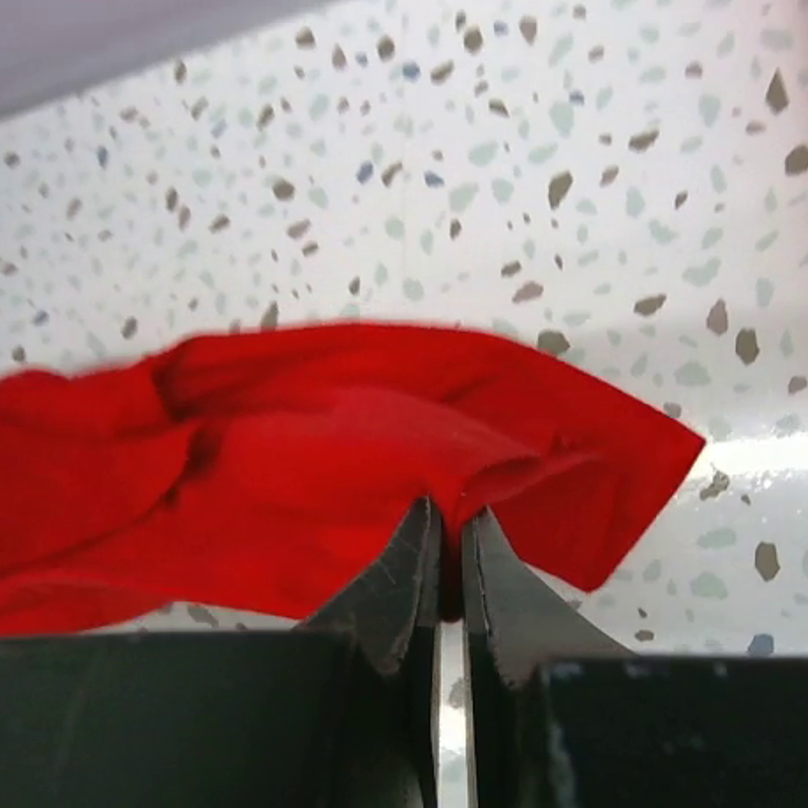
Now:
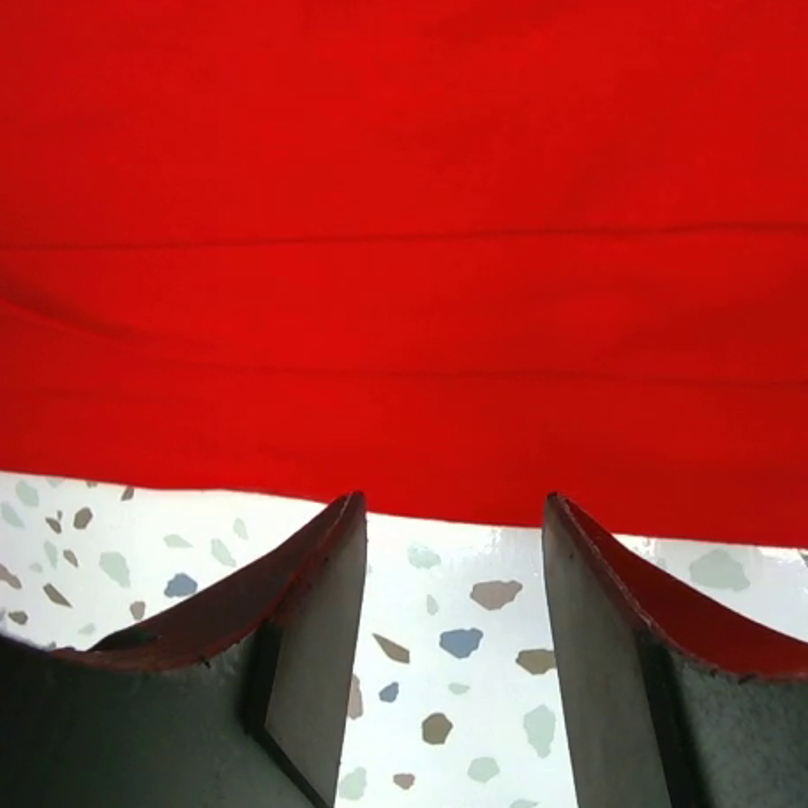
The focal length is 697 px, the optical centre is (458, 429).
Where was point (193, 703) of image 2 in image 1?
on the gripper
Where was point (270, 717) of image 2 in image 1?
on the gripper
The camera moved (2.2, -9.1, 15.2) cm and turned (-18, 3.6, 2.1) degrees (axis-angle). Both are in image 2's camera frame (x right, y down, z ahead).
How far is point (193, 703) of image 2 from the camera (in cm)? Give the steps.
Same point in image 1: it moves with the camera, so can't triangulate
Depth by eye: about 5.5 cm
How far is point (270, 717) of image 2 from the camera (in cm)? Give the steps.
Same point in image 1: it moves with the camera, so can't triangulate
Depth by eye: about 7.6 cm
